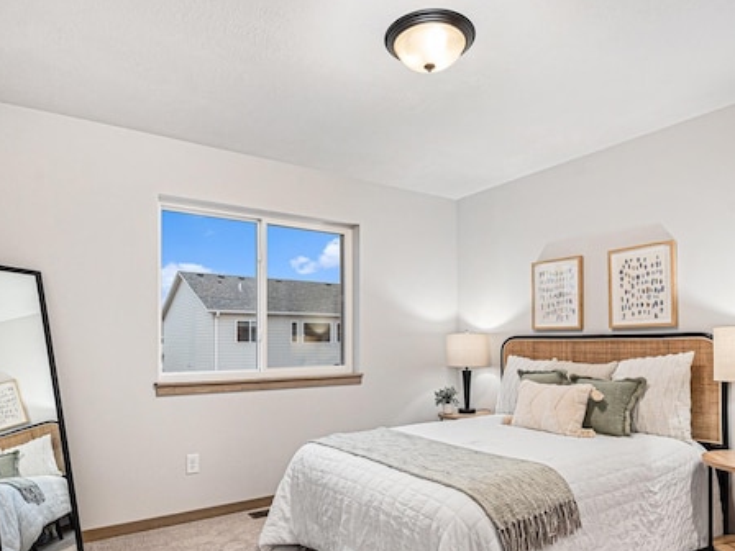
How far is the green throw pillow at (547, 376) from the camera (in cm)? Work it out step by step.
Endpoints: (518, 375), (569, 377)
Real span ≈ 32.4 cm
Span in the image = √((569 − 518)² + (377 − 375)²) = 51 px
Focal length ≈ 530 px
Depth = focal length × real span ÷ span in the image = 530 × 32.4 ÷ 51 = 336.7 cm
